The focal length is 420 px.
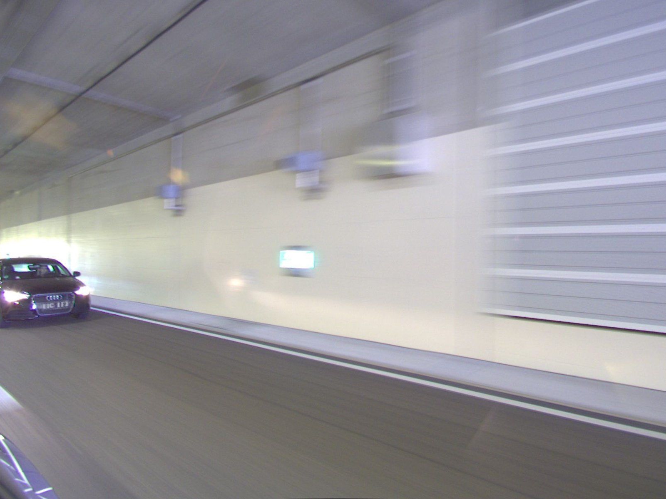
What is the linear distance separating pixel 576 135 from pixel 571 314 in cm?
198

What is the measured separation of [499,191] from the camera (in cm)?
529

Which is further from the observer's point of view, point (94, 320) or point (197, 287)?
point (197, 287)

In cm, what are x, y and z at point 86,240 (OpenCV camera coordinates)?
(-913, -31, 1551)

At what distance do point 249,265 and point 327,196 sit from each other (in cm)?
255

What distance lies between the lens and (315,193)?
745cm

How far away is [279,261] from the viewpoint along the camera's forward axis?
811 cm

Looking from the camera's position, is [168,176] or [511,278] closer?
[511,278]

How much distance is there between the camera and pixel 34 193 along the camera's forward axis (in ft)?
67.1

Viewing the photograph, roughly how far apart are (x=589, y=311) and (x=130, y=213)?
12369 mm

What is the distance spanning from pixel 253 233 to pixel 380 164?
3.54 meters

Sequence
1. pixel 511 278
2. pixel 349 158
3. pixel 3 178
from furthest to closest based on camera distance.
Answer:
pixel 3 178, pixel 349 158, pixel 511 278

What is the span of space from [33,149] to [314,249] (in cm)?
1234

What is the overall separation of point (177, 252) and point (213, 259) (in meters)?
1.72

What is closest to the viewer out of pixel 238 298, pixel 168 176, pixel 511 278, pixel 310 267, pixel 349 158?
pixel 511 278

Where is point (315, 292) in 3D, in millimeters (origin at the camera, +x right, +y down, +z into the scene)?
(-321, 762, 7468)

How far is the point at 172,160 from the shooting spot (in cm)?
1105

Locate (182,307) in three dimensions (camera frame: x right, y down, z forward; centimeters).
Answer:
(-380, 143, 1055)

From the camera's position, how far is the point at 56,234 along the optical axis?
17962mm

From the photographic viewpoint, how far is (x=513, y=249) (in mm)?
5140

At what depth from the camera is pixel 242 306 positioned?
8918 mm

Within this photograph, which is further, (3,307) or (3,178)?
(3,178)

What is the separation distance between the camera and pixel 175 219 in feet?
35.9
